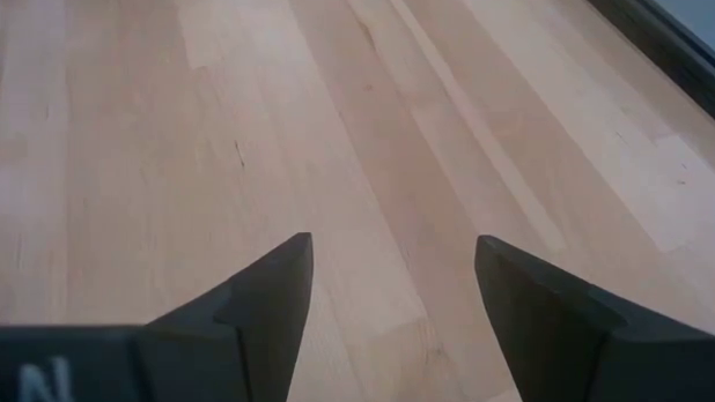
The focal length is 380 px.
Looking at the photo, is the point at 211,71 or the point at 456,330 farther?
the point at 211,71

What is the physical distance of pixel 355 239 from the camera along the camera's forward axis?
0.737ft

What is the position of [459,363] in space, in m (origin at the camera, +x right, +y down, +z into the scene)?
(0.052, 0.083, 0.191)

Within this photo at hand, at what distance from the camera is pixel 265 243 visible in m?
0.226

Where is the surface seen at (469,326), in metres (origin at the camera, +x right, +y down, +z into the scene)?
(0.059, 0.067, 0.199)

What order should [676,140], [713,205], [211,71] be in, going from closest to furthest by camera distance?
[713,205] → [676,140] → [211,71]

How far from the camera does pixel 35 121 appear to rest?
0.912ft

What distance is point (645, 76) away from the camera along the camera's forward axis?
278mm

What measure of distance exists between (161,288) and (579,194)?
0.845 ft

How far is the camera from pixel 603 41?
297 mm

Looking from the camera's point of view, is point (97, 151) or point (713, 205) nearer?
point (713, 205)

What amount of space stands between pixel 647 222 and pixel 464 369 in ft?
0.476

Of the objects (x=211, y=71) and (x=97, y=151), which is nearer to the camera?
(x=97, y=151)

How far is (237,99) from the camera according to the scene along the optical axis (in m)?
0.281

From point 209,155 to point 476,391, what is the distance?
215mm

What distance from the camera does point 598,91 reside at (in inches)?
10.71

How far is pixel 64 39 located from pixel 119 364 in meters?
0.397

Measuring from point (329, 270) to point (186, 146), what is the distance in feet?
0.448

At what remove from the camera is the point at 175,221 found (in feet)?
0.771

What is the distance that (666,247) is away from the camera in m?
0.215

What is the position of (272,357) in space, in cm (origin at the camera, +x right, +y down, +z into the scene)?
(-1.6, 3.0, 7.3)

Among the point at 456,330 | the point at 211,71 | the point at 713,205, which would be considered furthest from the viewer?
the point at 211,71

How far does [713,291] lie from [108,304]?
0.336 metres
